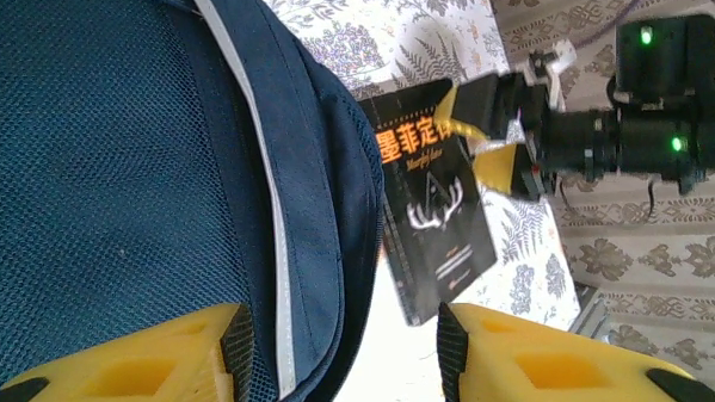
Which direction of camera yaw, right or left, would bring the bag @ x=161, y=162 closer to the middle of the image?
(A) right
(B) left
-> (B)
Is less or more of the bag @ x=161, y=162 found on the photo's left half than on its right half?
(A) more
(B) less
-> (A)
